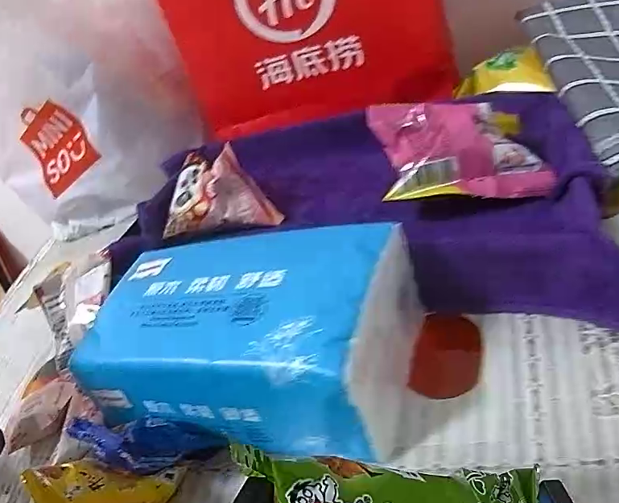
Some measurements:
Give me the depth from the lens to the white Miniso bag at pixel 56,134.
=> The camera is 467 mm from the white Miniso bag at pixel 56,134.
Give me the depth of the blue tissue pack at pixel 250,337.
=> The camera is 180 mm from the blue tissue pack at pixel 250,337.
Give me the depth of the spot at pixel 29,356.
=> The camera is 370 mm from the spot at pixel 29,356.
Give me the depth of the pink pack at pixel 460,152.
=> The camera is 279 mm from the pink pack at pixel 460,152.
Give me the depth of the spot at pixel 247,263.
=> The camera is 220 mm from the spot at pixel 247,263.
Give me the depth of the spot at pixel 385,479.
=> The camera is 92 mm from the spot at pixel 385,479.
